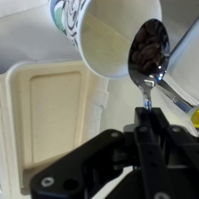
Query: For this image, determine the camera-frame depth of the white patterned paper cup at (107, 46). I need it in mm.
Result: 222 millimeters.
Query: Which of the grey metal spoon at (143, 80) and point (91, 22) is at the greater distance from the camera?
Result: Point (91, 22).
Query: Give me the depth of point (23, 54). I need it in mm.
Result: 263 millimeters.
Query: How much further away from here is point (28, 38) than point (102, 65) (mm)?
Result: 51 millimeters.
